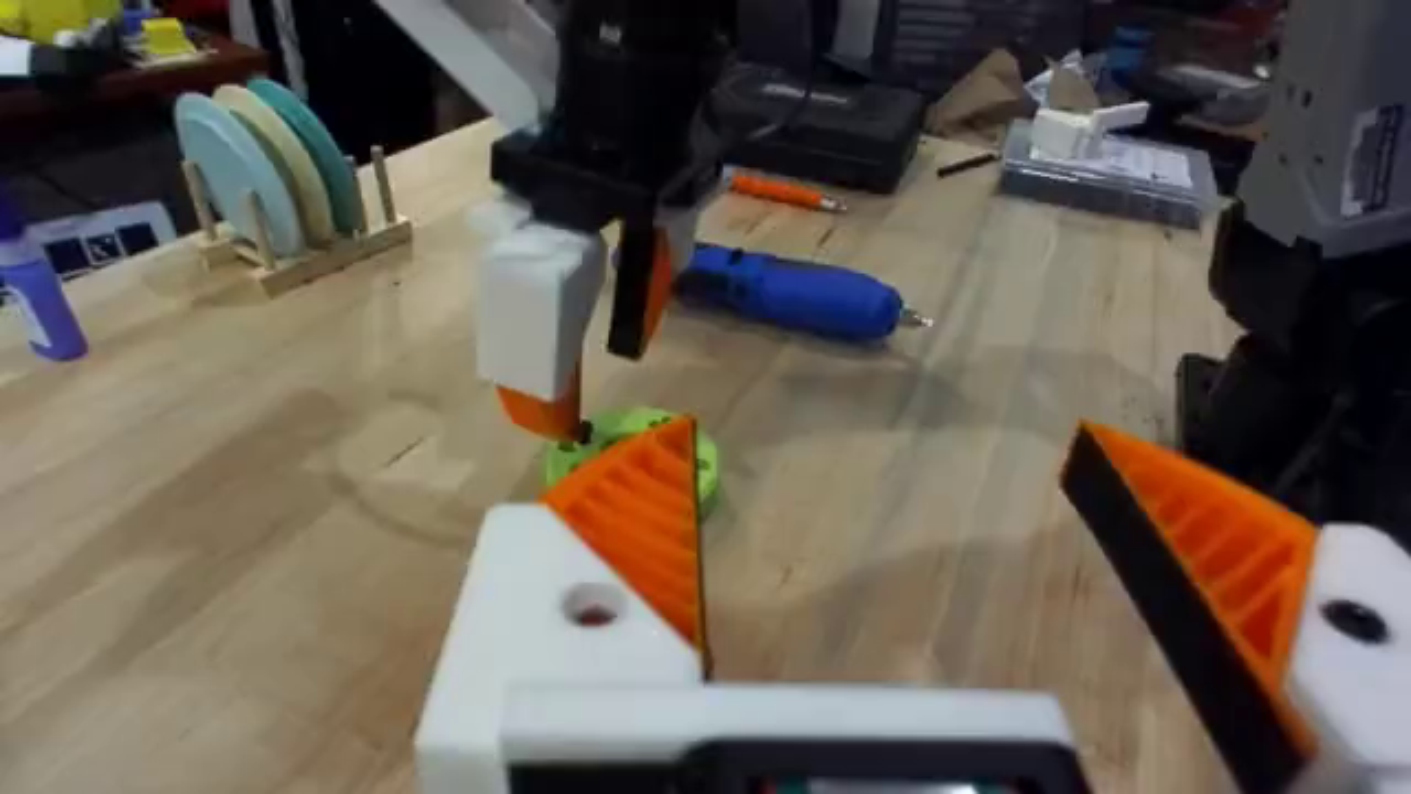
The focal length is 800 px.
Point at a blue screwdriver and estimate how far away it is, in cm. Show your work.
Position in the image: (805, 296)
Edge pixels: (797, 328), (813, 264)
Size in the image = √((813 − 797)² + (328 − 264)²) = 66 px
Actual size ≈ 4.4 cm
Distance from the camera = focal length × actual size / size in the image = 800 × 4.4 / 66 = 53.3 cm
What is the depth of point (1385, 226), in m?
0.33
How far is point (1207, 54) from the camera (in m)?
1.50
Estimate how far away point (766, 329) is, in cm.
55.8
